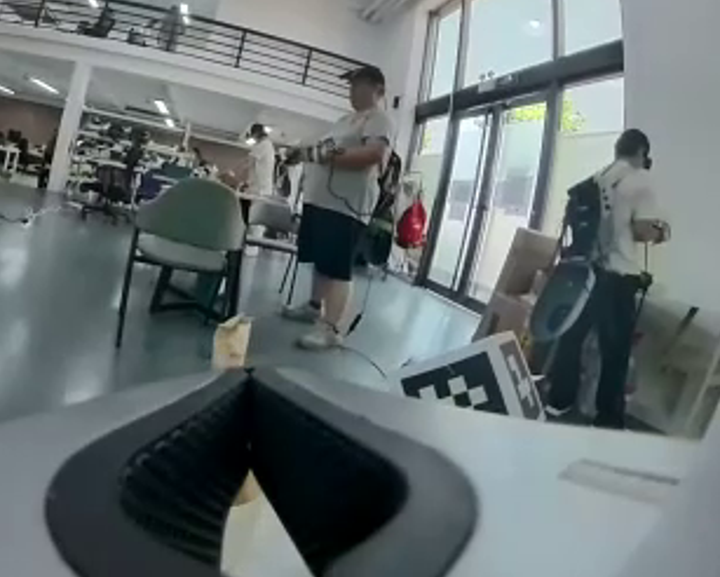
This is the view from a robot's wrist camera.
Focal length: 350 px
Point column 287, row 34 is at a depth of 5.27 m.
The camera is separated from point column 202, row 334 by 1.75 m.
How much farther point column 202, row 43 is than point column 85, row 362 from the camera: 3.62 m.
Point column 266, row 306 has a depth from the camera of 2.51 m.
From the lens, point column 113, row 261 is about 2.27 m away.
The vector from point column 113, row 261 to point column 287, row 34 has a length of 5.42 m.
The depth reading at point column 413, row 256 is 5.21 m.
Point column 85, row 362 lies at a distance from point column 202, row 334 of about 0.67 m.
